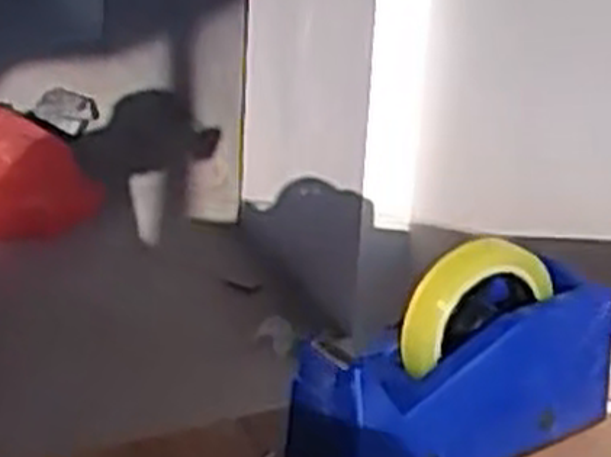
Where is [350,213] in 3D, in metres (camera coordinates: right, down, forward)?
(0.070, -0.023, 1.773)

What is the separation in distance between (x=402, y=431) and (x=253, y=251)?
145.3cm

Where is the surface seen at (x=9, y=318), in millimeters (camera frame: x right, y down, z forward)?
(-545, 166, 2058)

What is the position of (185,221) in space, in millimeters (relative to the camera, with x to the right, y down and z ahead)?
(-233, -14, 2181)

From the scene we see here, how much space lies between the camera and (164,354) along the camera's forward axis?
1837 millimetres

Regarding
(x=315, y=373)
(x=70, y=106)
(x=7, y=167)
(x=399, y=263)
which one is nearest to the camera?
(x=315, y=373)

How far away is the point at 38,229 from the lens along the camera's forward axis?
209.8 centimetres

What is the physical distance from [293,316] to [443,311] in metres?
1.181

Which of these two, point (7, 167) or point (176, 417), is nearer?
point (176, 417)

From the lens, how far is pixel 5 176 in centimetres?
209.7

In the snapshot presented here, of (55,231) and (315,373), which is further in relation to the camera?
(55,231)

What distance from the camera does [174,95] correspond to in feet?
8.540

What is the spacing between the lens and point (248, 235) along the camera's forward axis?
210.0 cm

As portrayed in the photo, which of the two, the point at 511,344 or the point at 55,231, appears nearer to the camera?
the point at 511,344

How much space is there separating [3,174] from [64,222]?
0.144m

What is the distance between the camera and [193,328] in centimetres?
183.8

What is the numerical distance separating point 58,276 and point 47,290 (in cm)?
3.4

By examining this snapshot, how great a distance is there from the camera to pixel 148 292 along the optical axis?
193.6 centimetres

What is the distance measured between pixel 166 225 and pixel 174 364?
0.423 metres

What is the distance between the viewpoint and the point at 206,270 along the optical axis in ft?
6.532

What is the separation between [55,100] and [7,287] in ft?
2.086

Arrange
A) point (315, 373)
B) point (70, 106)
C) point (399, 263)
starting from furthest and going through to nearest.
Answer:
point (70, 106), point (399, 263), point (315, 373)

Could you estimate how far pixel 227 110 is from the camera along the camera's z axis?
249.7 cm
